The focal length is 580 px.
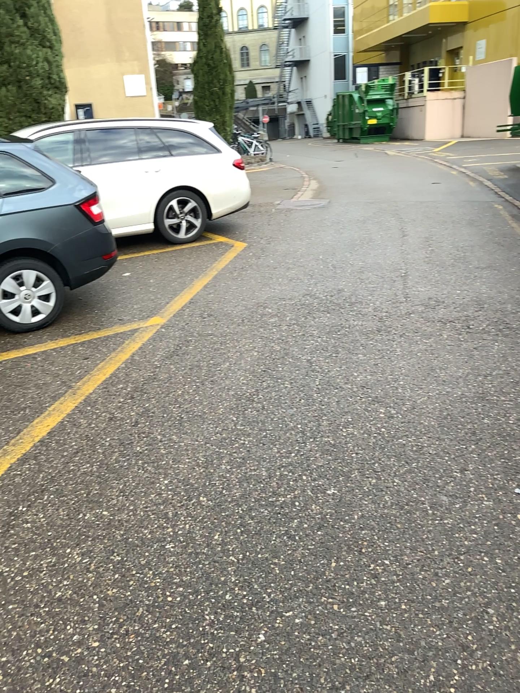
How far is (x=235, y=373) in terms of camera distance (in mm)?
3691

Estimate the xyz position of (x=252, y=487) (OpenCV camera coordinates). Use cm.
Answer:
(-3, 66, 257)

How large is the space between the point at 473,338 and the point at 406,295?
94 centimetres

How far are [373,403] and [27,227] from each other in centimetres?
300

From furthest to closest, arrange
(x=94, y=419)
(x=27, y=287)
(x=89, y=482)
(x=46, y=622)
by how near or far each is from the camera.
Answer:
(x=27, y=287) > (x=94, y=419) > (x=89, y=482) > (x=46, y=622)

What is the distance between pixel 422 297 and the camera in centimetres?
474

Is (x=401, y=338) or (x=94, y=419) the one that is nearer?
(x=94, y=419)

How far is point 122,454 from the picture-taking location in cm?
286

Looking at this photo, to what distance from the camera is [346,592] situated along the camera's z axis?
77.8 inches

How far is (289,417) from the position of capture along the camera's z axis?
3.14 metres

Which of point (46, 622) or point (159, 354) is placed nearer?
point (46, 622)

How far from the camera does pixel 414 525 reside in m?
2.28

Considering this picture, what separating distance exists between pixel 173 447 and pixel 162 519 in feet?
1.86

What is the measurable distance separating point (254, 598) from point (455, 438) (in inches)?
54.4

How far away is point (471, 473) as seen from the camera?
2.58 metres

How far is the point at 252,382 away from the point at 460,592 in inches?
73.4

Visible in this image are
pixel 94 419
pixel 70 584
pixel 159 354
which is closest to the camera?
pixel 70 584

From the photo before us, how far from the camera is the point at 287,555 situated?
2158 millimetres

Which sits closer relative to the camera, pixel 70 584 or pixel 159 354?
pixel 70 584

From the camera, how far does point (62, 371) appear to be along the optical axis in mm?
3861

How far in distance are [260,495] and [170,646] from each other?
809 mm

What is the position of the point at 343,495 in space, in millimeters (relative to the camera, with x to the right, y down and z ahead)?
(367, 675, 2482)

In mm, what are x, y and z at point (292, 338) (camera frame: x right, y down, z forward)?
(244, -4, 4184)
